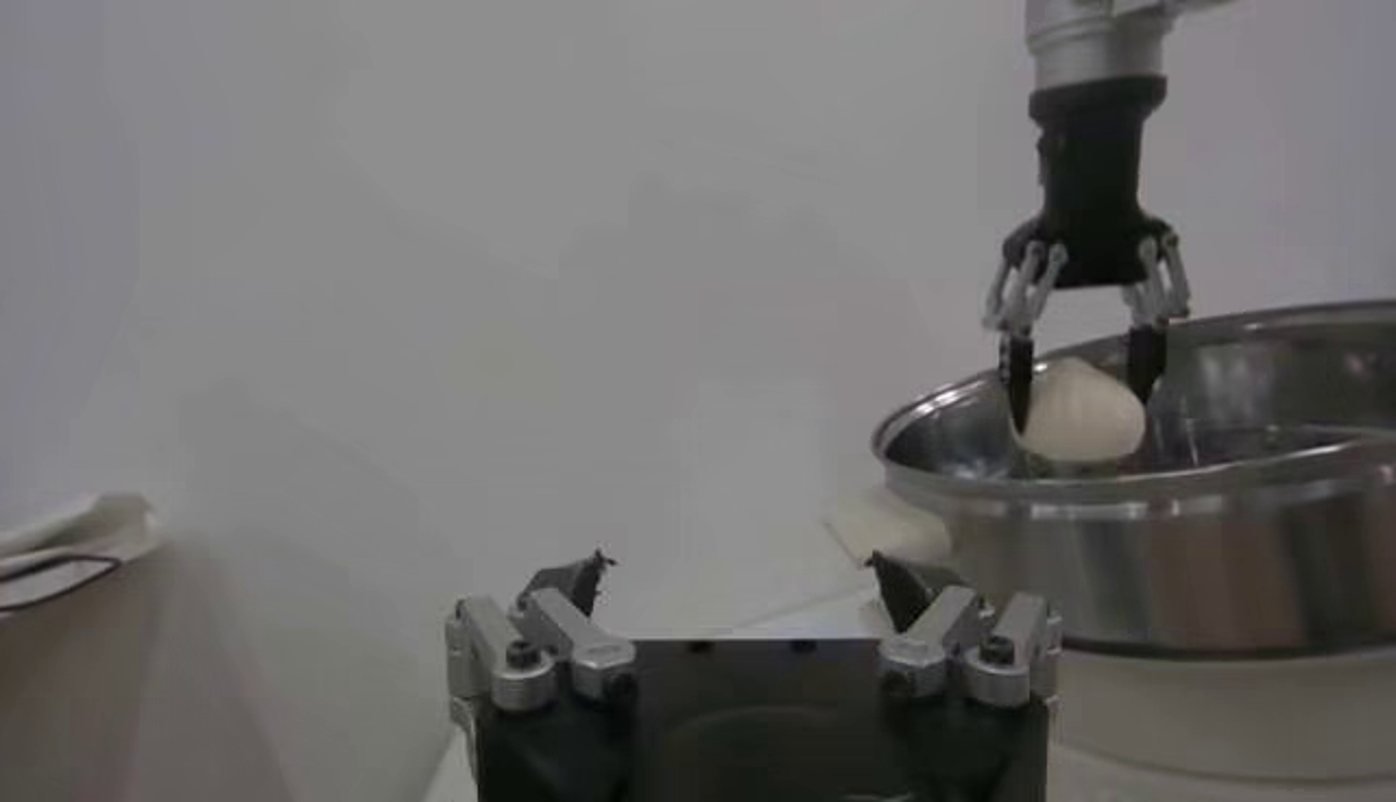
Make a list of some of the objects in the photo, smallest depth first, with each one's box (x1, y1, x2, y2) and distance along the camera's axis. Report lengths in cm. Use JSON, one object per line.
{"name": "stainless steel pot", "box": [875, 301, 1396, 658], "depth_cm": 25.9}
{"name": "white round base", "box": [1054, 647, 1396, 785], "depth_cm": 27.5}

